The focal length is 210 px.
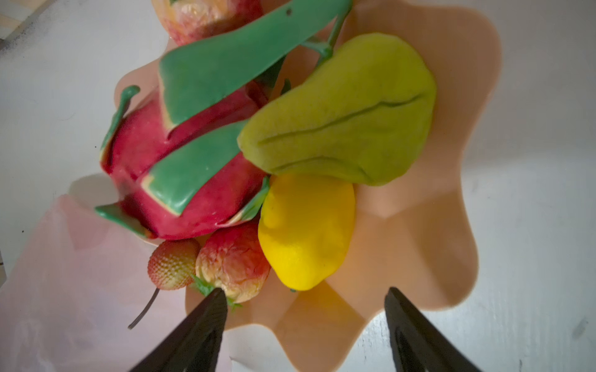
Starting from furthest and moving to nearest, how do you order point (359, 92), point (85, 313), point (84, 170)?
point (85, 313)
point (84, 170)
point (359, 92)

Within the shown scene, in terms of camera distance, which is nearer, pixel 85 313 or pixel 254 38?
pixel 254 38

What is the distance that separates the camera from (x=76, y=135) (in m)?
0.309

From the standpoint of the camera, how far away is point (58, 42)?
30.0cm

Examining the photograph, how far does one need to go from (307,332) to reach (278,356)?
0.385 ft

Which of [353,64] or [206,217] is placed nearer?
[353,64]

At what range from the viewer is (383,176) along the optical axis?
3.85 inches

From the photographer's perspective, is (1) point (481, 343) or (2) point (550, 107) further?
(1) point (481, 343)

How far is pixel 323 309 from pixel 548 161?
0.168m

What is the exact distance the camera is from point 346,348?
12.4cm

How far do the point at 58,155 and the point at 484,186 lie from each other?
55.3cm

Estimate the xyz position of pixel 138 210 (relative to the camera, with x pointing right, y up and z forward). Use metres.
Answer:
(-0.091, -0.015, 0.113)

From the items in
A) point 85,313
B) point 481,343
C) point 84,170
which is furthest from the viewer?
point 85,313

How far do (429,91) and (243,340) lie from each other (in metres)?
0.280

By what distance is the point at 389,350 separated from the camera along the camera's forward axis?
17.7 centimetres

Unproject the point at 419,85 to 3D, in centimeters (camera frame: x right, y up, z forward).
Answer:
(4.6, 3.6, 8.4)

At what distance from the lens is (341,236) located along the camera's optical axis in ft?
0.413

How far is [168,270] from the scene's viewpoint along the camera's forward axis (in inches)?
5.85

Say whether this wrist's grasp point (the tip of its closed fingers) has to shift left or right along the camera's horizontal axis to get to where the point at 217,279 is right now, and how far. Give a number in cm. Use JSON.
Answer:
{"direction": "left", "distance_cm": 5.7}

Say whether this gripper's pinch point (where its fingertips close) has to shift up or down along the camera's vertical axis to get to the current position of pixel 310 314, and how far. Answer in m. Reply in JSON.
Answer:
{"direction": "down", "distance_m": 0.037}

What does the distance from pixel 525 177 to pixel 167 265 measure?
0.814 feet

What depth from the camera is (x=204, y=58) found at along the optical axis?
0.298 ft

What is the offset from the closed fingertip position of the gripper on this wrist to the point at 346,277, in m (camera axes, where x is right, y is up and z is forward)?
(0.029, -0.011, 0.048)

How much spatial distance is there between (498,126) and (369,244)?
111 millimetres

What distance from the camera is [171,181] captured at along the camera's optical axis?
3.83 inches

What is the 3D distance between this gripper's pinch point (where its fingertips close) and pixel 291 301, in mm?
72

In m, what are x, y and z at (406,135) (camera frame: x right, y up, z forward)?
(0.043, 0.018, 0.088)
